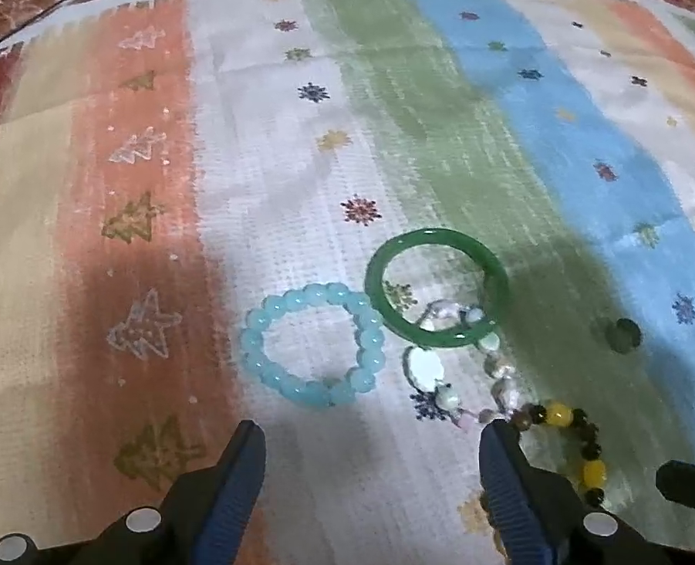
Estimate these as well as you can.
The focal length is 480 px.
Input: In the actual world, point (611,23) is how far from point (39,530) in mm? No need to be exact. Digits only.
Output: 729
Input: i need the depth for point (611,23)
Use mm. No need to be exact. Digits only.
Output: 476
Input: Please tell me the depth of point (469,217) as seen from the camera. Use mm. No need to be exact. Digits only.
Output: 280
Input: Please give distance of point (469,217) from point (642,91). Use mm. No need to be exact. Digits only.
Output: 298
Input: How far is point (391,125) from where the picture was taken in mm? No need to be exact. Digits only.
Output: 317
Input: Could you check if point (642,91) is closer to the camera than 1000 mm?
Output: yes
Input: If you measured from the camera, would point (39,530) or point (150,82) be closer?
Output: point (39,530)
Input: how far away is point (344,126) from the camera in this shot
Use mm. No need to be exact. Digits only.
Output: 313
